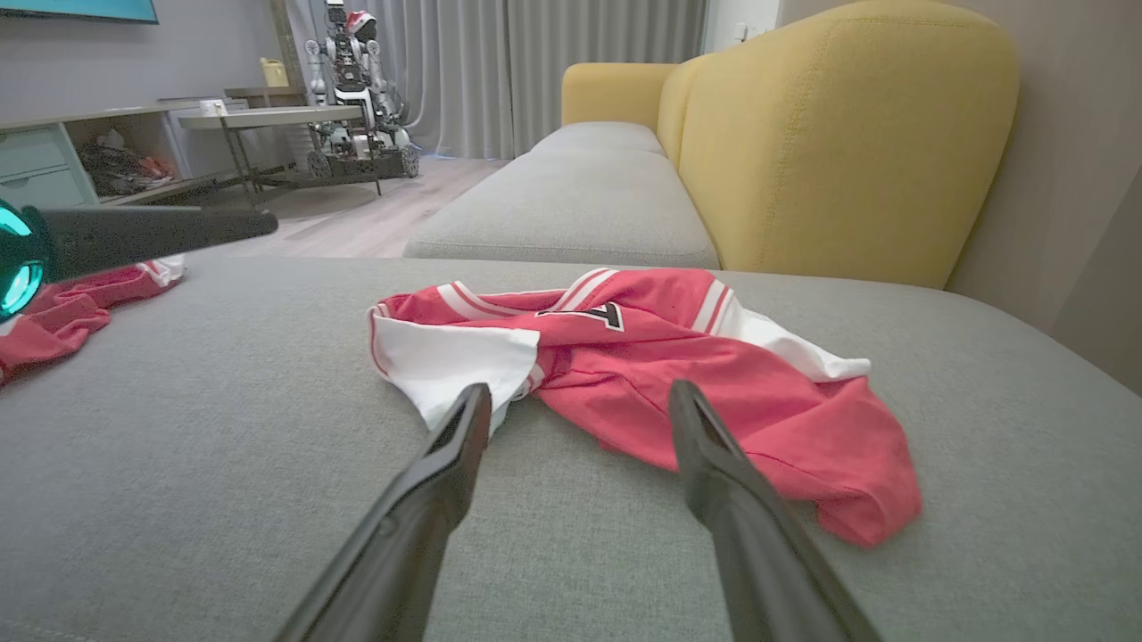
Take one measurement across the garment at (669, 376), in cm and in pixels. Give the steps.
Actual span ≈ 34.1 cm
Edges: (387, 298), (906, 442)
Span in pixels = √((906 - 387)² + (442 - 298)²) = 539 px
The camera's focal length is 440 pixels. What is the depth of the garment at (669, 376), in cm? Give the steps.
Depth = focal length · actual span / span in pixels = 440 · 34.1 / 539 = 27.8 cm
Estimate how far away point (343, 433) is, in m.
0.28
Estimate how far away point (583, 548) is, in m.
0.22
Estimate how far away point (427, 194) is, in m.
2.53
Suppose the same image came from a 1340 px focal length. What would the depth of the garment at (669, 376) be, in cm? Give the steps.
Depth = focal length · actual span / span in pixels = 1340 · 34.1 / 539 = 84.8 cm
